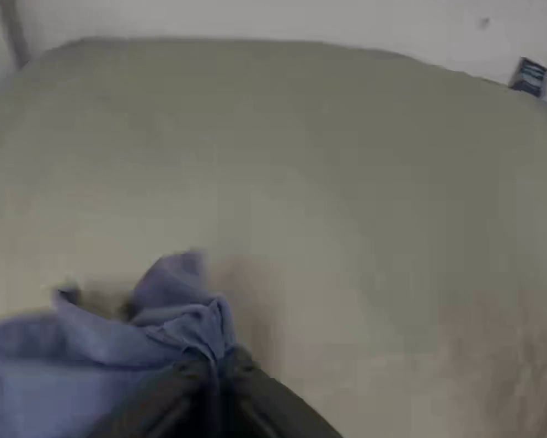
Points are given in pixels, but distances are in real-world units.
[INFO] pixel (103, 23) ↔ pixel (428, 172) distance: 1.007 m
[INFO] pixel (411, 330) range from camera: 0.280 m
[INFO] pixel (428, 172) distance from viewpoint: 0.442 m
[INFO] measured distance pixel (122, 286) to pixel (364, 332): 0.238 m
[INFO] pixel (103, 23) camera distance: 0.779 m
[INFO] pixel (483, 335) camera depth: 0.280 m
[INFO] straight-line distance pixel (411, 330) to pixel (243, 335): 0.164 m
